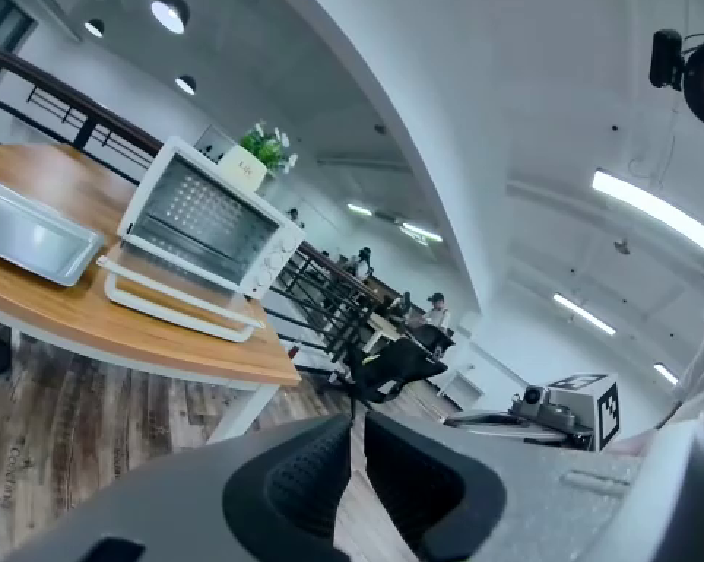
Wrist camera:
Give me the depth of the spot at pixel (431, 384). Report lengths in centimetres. Its depth is about 448.8 centimetres.
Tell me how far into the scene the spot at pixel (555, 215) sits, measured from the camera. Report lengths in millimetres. Maybe 2454 millimetres.
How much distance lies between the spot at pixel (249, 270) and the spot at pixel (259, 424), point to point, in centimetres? roughly 105.9 centimetres
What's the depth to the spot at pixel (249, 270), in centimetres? The camera is 60.4 centimetres from the spot at pixel (249, 270).
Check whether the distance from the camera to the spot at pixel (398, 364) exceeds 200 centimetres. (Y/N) N.
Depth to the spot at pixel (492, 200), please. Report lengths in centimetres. 279.7 centimetres from the camera.
